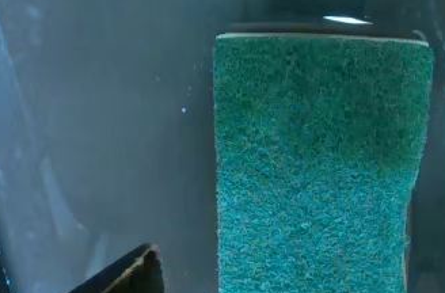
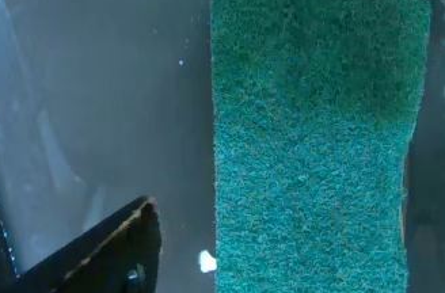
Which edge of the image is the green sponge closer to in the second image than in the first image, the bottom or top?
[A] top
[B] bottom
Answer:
[A]
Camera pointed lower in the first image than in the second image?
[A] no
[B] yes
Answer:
[A]
